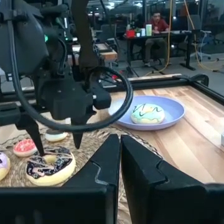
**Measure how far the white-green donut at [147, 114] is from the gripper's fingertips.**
Approx. 38.5 cm.

